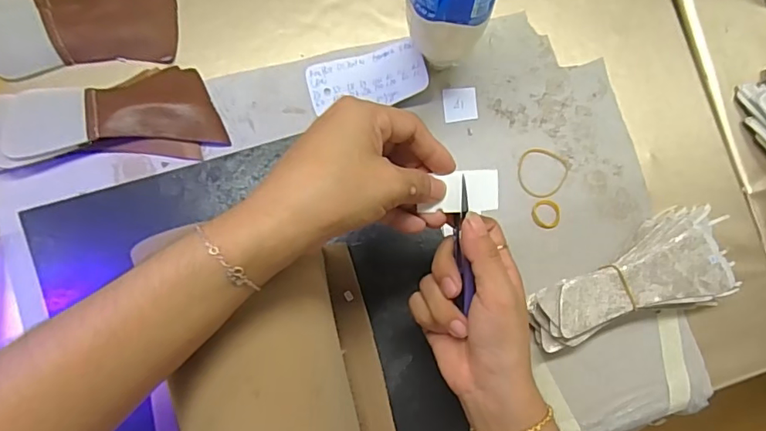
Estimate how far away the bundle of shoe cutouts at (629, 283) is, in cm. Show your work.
Endpoints: (528, 313), (725, 251)
Physical size ≈ 18.1 cm
Size in the image = √((725 − 528)² + (313 − 251)²) = 207 px
Focal length ≈ 500 px
Depth = focal length × physical size ÷ size in the image = 500 × 18.1 ÷ 207 = 43.7 cm
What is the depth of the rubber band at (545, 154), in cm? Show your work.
Endpoints: (516, 170), (569, 170)
Physical size ≈ 4.8 cm
Size in the image = 569 − 516 = 53 px
Depth = focal length × physical size ÷ size in the image = 500 × 4.8 ÷ 53 = 45.3 cm
